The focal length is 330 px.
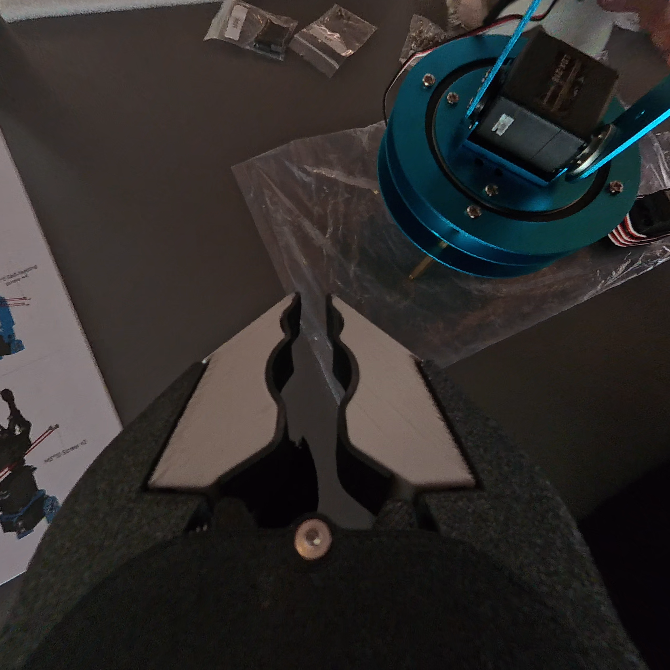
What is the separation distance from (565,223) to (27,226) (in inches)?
11.67

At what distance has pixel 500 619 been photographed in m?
0.05

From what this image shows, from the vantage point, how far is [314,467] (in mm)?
187

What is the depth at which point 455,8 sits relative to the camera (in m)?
0.27

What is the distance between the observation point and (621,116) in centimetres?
13.0

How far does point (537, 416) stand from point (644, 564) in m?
0.09

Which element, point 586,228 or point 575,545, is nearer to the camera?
point 575,545

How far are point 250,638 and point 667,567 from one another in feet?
0.85

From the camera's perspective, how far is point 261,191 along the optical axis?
0.703 ft

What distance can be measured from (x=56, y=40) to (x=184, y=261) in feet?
0.64

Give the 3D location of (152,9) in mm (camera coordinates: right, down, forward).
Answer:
(-139, -246, 232)

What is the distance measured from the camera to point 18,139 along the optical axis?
0.20 metres

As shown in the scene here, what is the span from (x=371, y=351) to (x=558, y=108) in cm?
12.2

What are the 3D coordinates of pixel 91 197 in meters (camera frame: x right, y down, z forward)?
(-0.159, -0.089, 0.199)

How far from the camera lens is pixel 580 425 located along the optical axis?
213 mm

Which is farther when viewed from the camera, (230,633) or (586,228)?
(586,228)

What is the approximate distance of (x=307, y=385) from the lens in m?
0.20

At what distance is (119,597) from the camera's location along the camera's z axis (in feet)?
0.14

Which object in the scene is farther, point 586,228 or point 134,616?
point 586,228

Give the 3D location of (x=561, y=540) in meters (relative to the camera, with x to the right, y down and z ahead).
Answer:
(0.038, 0.035, 0.058)

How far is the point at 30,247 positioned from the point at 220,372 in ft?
0.64
